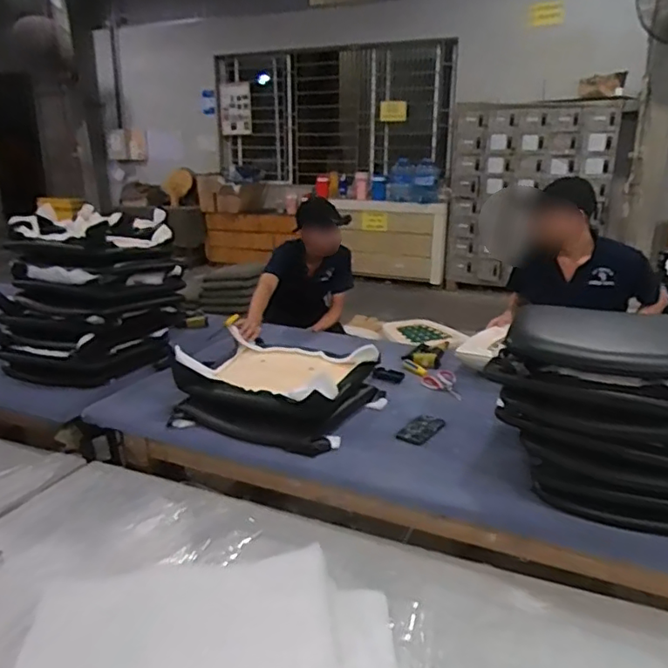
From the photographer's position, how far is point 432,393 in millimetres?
1879

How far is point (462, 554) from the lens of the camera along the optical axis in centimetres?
137.1

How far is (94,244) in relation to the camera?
6.008 feet

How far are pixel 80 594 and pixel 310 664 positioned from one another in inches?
20.04

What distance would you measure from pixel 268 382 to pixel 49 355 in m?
0.770

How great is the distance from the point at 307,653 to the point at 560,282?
1.702 meters

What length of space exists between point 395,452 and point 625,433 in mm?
586

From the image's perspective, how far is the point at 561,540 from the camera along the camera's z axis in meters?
1.305

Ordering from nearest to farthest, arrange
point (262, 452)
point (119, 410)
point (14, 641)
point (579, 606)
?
point (14, 641), point (579, 606), point (262, 452), point (119, 410)

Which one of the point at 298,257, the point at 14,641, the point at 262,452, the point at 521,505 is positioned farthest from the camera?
the point at 298,257

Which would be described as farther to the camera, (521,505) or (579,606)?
(521,505)

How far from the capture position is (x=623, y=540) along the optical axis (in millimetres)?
1253

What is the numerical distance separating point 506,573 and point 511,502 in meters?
0.157

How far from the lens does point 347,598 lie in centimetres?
114.7

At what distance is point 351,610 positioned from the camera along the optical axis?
1120mm

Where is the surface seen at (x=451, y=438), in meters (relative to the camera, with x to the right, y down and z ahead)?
(0.315, 0.280, 1.566)

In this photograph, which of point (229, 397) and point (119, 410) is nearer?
point (229, 397)

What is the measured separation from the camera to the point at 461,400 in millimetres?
1820

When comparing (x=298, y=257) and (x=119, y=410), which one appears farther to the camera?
(x=298, y=257)

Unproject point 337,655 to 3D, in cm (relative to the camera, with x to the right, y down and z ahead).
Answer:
(0.5, 55.8, 101.1)

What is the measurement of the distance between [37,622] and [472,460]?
3.296 ft

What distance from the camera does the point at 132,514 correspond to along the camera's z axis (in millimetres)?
1455

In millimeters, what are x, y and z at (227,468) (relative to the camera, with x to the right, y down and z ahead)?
(-297, 375, 1619)
